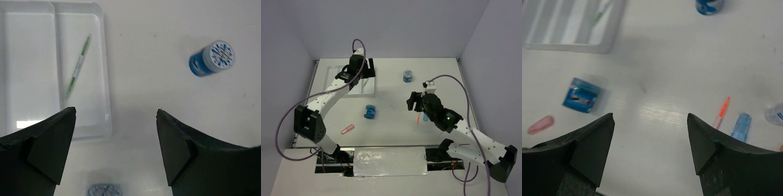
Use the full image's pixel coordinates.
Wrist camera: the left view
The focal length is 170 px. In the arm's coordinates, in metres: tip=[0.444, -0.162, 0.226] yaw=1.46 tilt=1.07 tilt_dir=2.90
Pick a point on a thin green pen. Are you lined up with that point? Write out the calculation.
Thin green pen: at (78, 65)
Spot straight below the gripper: (95, 118)
Gap right in the picture: about -0.039 m
Gap up in the picture: about 0.106 m
Picture right, in the arm's axes = (cos(yaw), sin(yaw)) = (cos(1.46), sin(1.46)) = (0.111, 0.994)
Picture up, in the arm's axes = (-sin(yaw), cos(yaw)) = (-0.994, 0.111)
Move = gap right * picture right + gap up * picture up = -0.039 * (0.111, 0.994) + 0.106 * (-0.994, 0.111) = (-0.110, -0.027) m
Goal = tip + move = (0.444, -0.162) + (-0.110, -0.027) = (0.334, -0.189) m
Distance to move = sqrt((-0.110)^2 + (-0.027)^2) = 0.113 m
Lined up (within 0.02 m)? 0.113 >= 0.02, so no
